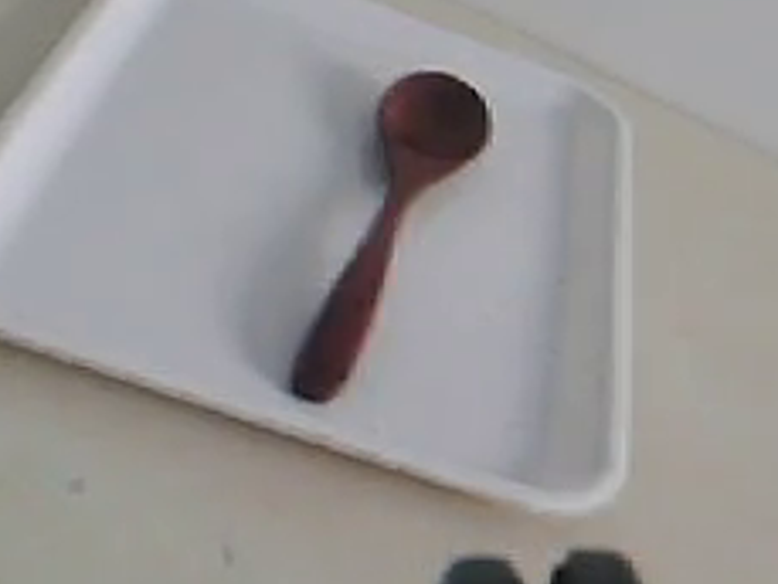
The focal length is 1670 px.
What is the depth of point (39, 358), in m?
0.421
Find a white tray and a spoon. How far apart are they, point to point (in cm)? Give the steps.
White tray: pixel (147, 229), depth ~ 48.1 cm
Spoon: pixel (436, 120), depth ~ 57.4 cm
Gap across the image ~ 8.5 cm
Depth gap = 57.4 - 48.1 = 9.3 cm
Distance = sqrt(gap across the image**2 + depth gap**2) = sqrt(8.5**2 + 9.3**2) = 12.6 cm
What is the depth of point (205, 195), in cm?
50.7
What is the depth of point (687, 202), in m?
0.632
